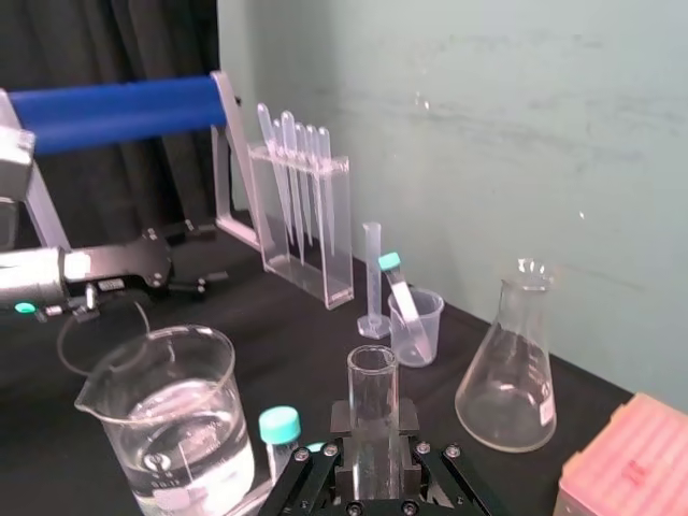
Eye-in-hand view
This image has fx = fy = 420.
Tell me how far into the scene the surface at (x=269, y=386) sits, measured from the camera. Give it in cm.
43.5
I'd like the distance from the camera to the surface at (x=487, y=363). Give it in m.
0.348
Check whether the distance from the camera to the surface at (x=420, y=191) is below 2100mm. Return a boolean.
True
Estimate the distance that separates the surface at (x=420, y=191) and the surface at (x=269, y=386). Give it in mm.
588
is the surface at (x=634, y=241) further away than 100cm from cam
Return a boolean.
False
